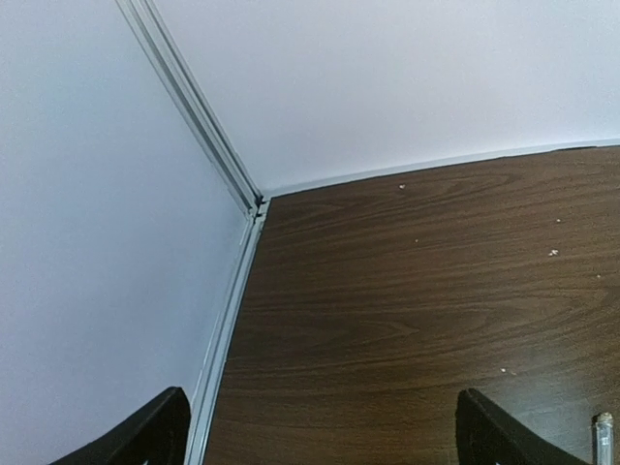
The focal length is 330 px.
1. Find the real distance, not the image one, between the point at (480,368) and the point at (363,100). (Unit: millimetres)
343 millimetres
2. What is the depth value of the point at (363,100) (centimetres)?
40 centimetres
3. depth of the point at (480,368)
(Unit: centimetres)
24 centimetres
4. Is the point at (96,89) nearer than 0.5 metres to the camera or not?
yes
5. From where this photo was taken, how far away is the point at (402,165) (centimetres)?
45 centimetres
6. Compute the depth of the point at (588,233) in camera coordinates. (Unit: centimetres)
27 centimetres
